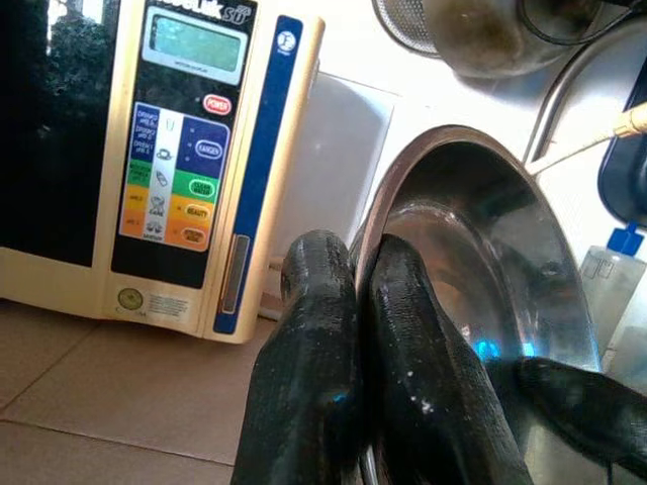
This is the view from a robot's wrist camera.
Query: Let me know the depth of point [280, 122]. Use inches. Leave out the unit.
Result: 12.0
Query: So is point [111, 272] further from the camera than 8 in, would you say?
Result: Yes
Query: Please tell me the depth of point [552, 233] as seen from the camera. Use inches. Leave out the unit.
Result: 7.6
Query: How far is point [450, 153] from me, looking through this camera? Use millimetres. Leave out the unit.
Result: 150
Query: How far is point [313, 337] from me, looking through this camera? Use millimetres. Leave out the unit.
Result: 63
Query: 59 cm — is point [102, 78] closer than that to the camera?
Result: Yes
